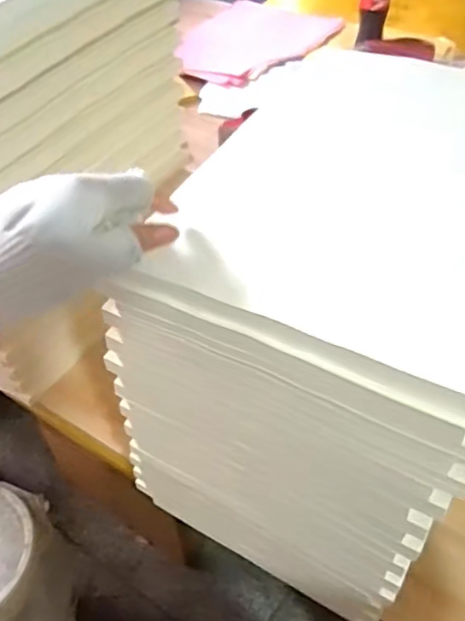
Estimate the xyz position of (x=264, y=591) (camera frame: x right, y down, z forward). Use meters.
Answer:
(0.075, 0.655, 1.389)

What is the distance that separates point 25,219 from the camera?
33.5cm

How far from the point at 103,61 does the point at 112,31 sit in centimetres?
3.2

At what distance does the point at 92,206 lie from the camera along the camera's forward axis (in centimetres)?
35.8

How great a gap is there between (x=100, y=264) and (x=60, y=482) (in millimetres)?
1350

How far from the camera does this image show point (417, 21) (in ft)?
6.556

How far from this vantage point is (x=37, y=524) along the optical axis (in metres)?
1.012

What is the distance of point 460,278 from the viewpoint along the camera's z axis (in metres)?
0.404

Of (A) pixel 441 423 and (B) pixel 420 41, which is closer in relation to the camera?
(A) pixel 441 423

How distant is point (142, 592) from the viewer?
4.546 ft

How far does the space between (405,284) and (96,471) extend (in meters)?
1.297

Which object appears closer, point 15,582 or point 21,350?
point 21,350

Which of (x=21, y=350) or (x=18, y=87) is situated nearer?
(x=18, y=87)

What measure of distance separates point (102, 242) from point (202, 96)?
3.323ft

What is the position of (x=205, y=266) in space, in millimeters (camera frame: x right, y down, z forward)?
(-18, -29, 401)

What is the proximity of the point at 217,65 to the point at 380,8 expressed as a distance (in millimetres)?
364

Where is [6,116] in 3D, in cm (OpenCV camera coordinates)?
(-22.0, -18.8, 58.0)

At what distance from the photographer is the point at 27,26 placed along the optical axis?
1.834ft

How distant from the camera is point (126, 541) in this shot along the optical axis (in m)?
1.454

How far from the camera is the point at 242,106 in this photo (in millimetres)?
1256

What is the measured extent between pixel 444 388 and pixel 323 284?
106 millimetres

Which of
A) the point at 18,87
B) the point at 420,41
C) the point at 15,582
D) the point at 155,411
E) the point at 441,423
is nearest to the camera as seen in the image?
the point at 441,423

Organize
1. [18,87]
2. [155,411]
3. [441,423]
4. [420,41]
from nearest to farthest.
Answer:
[441,423], [155,411], [18,87], [420,41]
